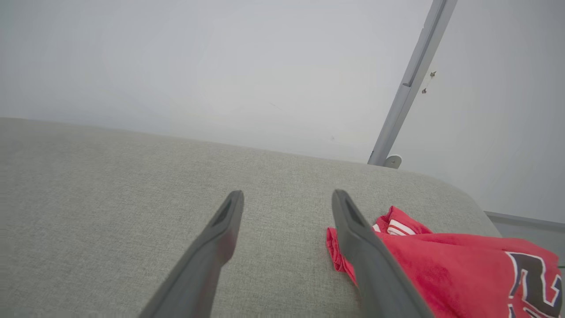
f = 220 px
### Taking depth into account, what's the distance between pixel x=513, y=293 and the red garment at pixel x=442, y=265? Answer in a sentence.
In the real scene, pixel x=513, y=293 and the red garment at pixel x=442, y=265 are separated by 7.0 centimetres, point to point.

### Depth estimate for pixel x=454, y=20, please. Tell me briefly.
The distance from the camera to pixel x=454, y=20 is 43.3 centimetres.

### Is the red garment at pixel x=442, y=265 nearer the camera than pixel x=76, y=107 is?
Yes.

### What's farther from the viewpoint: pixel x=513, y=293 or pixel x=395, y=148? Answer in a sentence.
Seen from the camera, of pixel x=513, y=293 and pixel x=395, y=148 the further one is pixel x=395, y=148.

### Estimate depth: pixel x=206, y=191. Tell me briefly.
Along the camera's viewing axis, pixel x=206, y=191 is 29.5 centimetres out.

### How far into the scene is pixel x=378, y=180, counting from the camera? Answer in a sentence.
In this image, the depth of pixel x=378, y=180 is roughly 36.4 centimetres.

